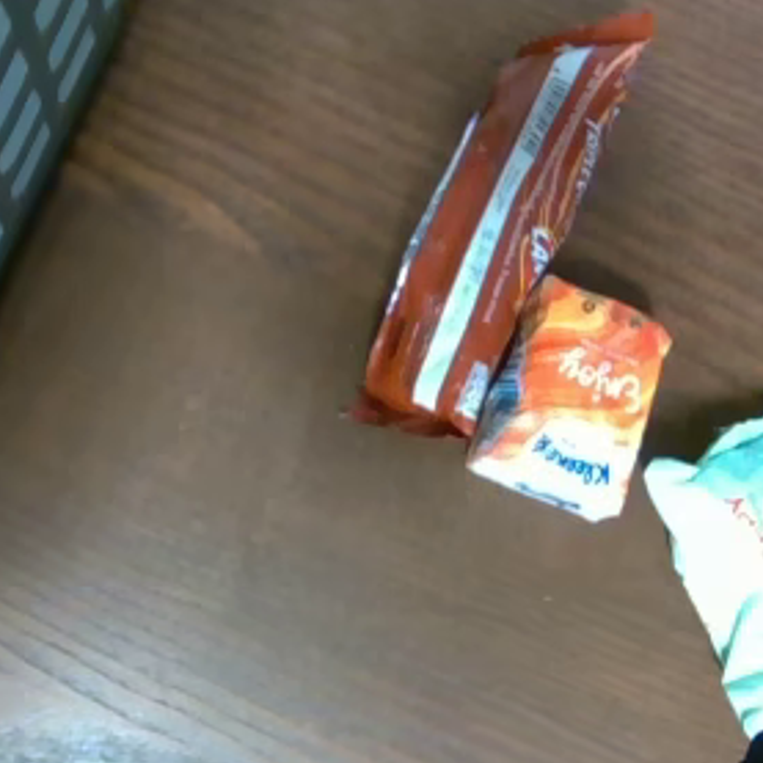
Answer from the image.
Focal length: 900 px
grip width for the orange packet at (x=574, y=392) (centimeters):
5
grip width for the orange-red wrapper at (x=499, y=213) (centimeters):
5
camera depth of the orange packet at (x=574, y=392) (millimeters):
305
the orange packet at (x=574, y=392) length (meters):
0.07
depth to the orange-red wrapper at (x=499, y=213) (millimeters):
312
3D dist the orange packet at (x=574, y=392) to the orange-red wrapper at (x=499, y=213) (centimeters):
7
